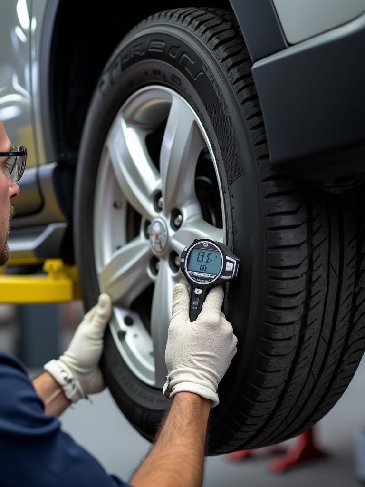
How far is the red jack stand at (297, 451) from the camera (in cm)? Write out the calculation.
Edges: (271, 470), (321, 449)
Real size ≈ 30.5 cm
Size in the image = √((321 − 271)² + (470 − 449)²) = 54 px
Focal length ≈ 590 px
Distance = focal length × real size ÷ size in the image = 590 × 30.5 ÷ 54 = 333.2 cm
